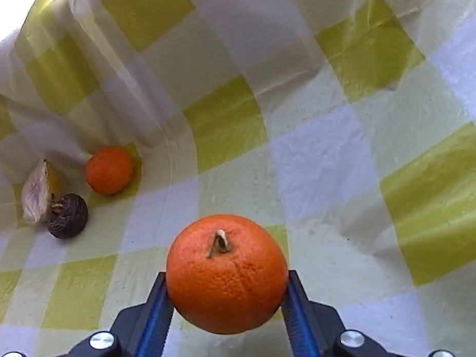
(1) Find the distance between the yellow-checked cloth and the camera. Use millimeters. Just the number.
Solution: 144
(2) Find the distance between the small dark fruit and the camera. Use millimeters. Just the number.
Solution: 231
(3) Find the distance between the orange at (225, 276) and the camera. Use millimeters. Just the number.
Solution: 97
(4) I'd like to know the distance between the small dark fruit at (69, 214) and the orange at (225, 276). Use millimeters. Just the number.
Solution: 185
